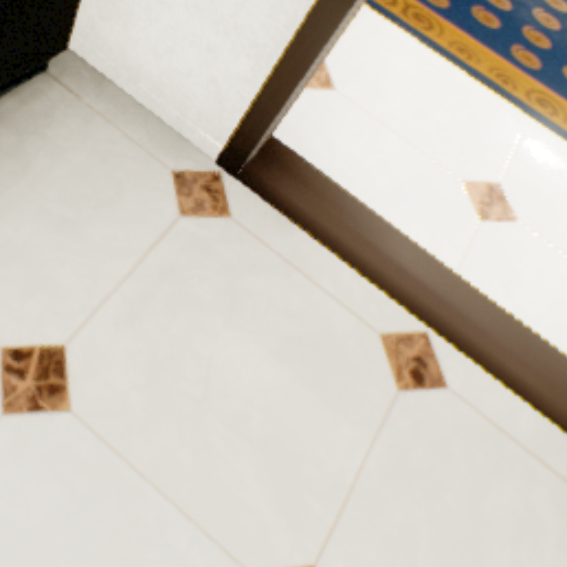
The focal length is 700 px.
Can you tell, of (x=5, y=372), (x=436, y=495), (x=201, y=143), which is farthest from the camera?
(x=201, y=143)

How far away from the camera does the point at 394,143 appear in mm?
2548

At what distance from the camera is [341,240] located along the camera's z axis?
2.24 m

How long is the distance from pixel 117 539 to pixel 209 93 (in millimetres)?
1180

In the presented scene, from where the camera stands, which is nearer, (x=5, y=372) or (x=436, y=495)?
(x=5, y=372)

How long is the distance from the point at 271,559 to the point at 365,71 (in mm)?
1715

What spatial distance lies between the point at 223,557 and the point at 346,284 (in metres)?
0.83

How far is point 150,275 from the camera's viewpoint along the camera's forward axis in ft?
6.24

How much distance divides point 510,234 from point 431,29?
945 mm

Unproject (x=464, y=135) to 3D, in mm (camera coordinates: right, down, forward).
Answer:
(640, -564, 2725)

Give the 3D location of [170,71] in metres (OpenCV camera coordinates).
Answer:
(-0.33, -0.63, 2.01)

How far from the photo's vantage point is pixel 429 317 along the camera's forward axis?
7.40 feet

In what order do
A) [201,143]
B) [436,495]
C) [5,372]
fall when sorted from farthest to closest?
[201,143]
[436,495]
[5,372]

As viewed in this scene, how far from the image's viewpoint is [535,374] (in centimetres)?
233

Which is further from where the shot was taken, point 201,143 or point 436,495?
point 201,143

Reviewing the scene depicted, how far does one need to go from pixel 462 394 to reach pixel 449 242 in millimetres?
500

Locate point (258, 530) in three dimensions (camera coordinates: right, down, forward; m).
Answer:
(-0.08, 0.54, 1.76)

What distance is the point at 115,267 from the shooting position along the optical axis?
6.12 feet

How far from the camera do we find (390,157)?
2508 millimetres

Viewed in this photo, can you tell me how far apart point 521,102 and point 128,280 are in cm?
185

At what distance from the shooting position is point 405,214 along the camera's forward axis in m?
2.41

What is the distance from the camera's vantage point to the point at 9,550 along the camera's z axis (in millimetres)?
1492

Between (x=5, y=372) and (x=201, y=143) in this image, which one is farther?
(x=201, y=143)
